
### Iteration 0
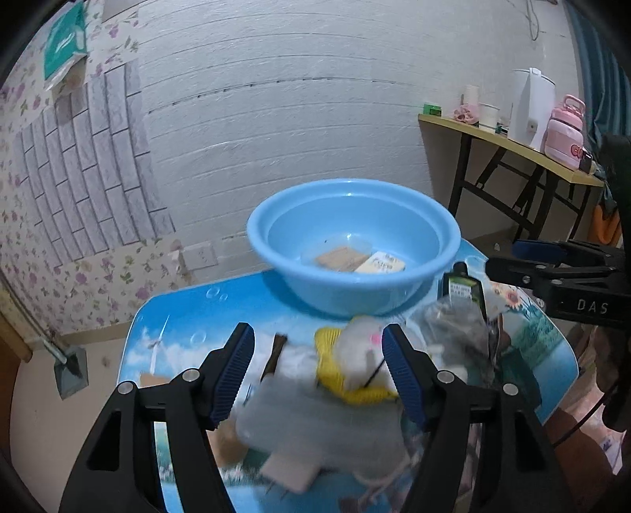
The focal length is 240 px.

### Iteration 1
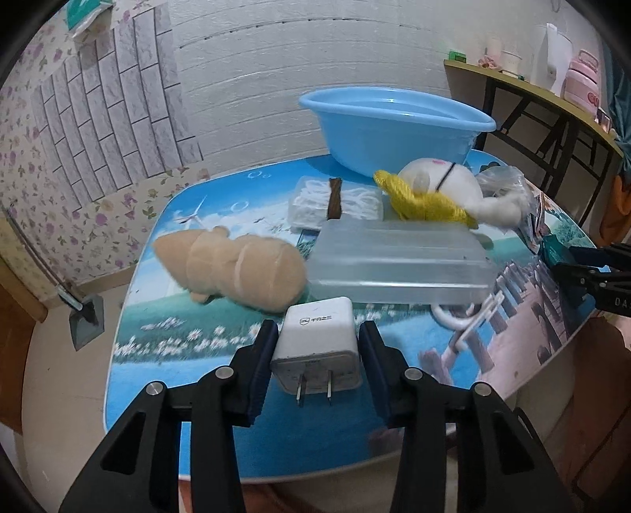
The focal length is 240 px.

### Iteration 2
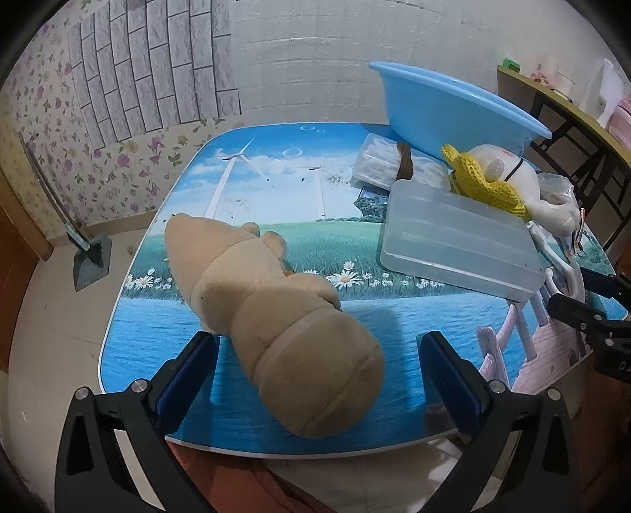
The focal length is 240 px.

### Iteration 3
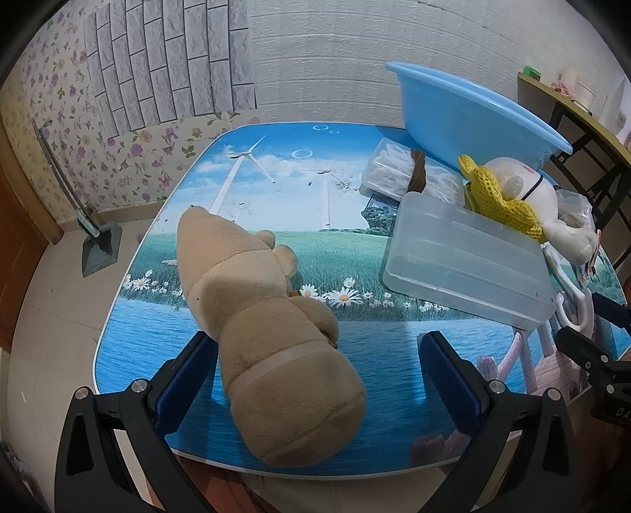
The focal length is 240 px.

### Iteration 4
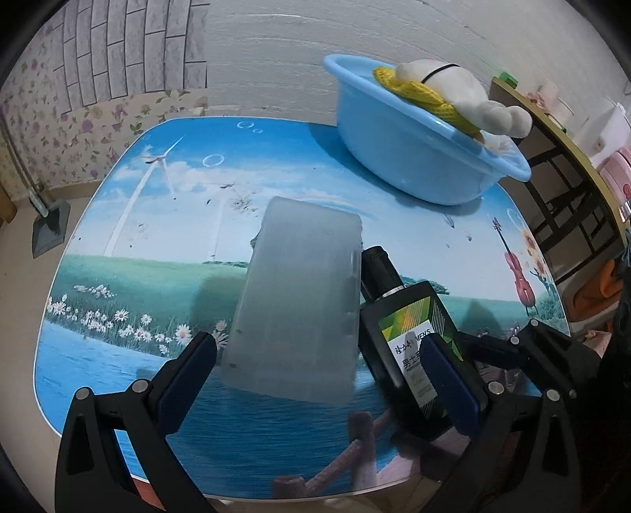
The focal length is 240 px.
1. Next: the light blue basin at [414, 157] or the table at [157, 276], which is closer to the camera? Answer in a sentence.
Of the light blue basin at [414, 157] and the table at [157, 276], the one in front from the camera's view is the table.
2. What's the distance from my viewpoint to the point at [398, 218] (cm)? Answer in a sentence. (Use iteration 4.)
Seen from the camera, the point at [398, 218] lies at a depth of 20.2 centimetres.
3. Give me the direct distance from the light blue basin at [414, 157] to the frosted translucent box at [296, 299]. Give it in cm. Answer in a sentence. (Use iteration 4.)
The real-world distance between the light blue basin at [414, 157] and the frosted translucent box at [296, 299] is approximately 14.6 centimetres.
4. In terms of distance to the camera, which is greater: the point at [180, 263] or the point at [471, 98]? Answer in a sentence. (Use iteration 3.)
Given the point at [180, 263] and the point at [471, 98], the farther one from the lens is the point at [471, 98].
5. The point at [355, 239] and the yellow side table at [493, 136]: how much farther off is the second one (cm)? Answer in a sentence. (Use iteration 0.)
The depth of the yellow side table at [493, 136] exceeds that of the point at [355, 239] by 6.2 centimetres.
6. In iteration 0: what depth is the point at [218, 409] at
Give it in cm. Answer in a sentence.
The point at [218, 409] has a depth from the camera of 6.3 centimetres.
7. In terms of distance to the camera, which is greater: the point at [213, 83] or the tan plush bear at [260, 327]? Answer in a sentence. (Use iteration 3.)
Between the point at [213, 83] and the tan plush bear at [260, 327], the more distant from the lens is the point at [213, 83].
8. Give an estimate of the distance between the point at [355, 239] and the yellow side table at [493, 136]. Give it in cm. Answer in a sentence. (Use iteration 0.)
The distance separating the point at [355, 239] and the yellow side table at [493, 136] is roughly 49.8 centimetres.
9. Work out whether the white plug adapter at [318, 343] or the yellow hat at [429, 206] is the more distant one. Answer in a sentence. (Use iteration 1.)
Comparing the yellow hat at [429, 206] and the white plug adapter at [318, 343], the more distant object is the yellow hat.
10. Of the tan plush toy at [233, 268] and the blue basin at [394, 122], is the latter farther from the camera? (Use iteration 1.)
yes
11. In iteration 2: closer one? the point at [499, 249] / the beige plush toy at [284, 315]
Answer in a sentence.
Of the point at [499, 249] and the beige plush toy at [284, 315], the shallower in depth is the beige plush toy at [284, 315].
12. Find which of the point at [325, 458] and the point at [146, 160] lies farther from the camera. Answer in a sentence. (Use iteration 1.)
Ranking the point at [325, 458] and the point at [146, 160] by depth, the farther comes out as the point at [146, 160].
